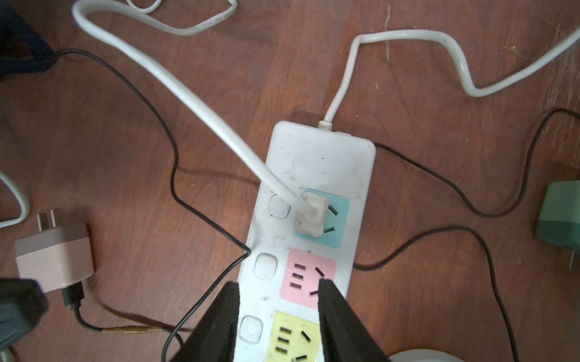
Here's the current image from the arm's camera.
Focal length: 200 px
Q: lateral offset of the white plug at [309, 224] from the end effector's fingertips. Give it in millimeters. Looks like 16 millimeters right.
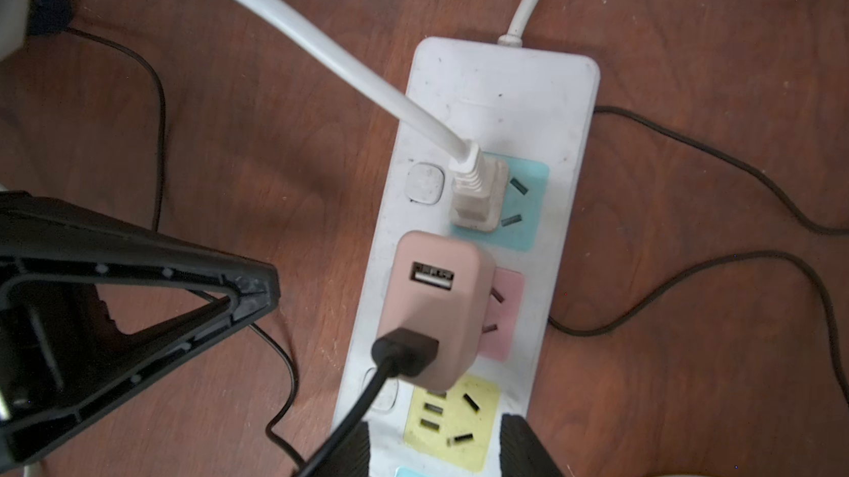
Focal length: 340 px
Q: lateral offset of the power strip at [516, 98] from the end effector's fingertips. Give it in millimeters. Looks like 28 millimeters right.
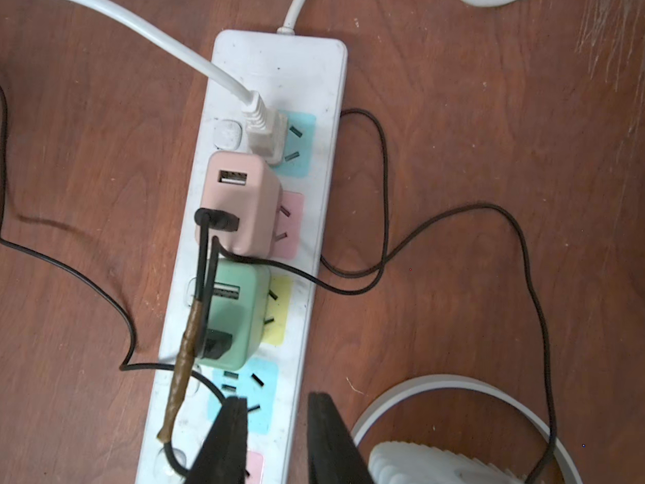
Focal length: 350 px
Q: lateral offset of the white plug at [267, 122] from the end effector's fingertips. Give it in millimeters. Looks like 10 millimeters left.
